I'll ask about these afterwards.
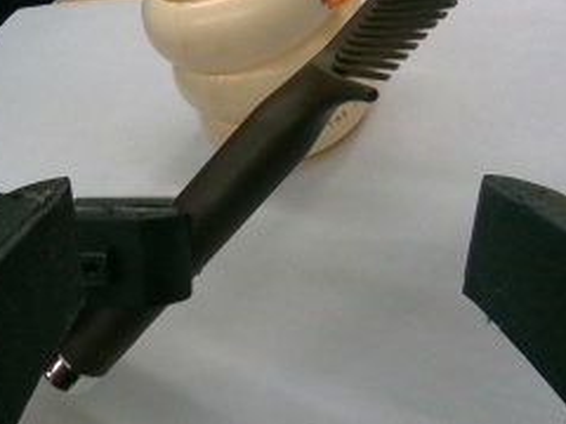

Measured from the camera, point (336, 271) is nine inches away.
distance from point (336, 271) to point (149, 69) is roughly ten inches
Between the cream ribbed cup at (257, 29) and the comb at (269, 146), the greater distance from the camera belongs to the cream ribbed cup.
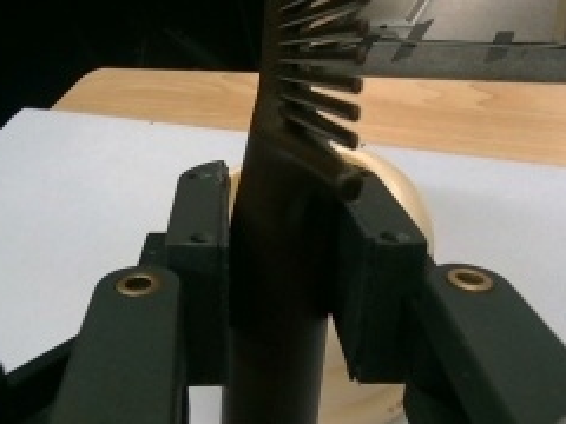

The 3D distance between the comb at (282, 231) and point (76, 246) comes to thirteen inches.
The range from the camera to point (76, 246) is fourteen inches.
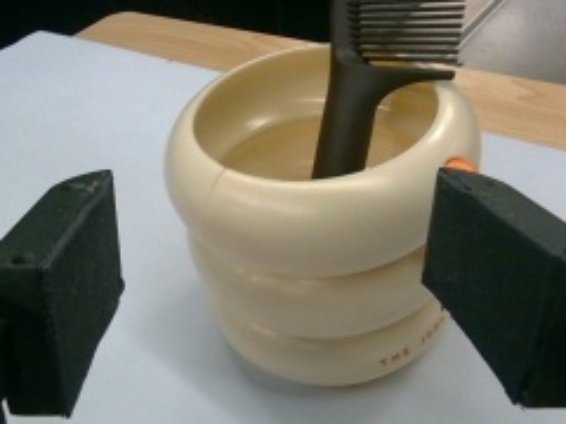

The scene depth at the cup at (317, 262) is six inches.
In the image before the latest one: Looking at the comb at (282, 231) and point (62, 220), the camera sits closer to the comb at (282, 231).
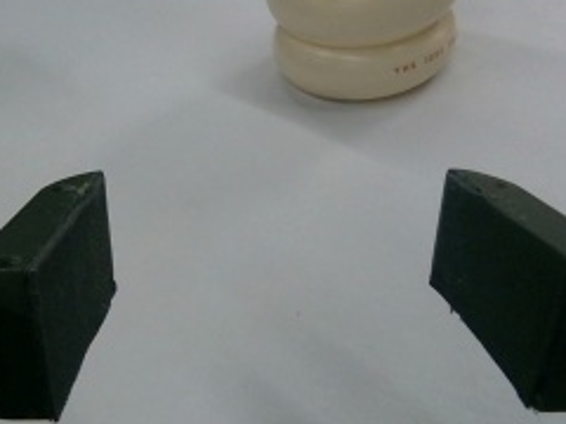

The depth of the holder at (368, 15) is ten inches.
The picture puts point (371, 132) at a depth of eleven inches.
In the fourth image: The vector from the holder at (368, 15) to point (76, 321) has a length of eight inches.
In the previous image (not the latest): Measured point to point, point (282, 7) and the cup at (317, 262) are forty-seven inches apart.
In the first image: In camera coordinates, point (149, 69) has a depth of fifteen inches.
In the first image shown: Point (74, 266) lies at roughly four inches from the camera.
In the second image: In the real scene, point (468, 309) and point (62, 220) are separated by fifteen inches, point to point.
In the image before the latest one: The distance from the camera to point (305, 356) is seven inches.
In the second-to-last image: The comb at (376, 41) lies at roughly seven inches from the camera.
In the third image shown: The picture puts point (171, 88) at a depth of fifteen inches.
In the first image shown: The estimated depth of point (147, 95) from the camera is fifteen inches.
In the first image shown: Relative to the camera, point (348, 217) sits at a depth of ten inches.
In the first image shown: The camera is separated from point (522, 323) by four inches.
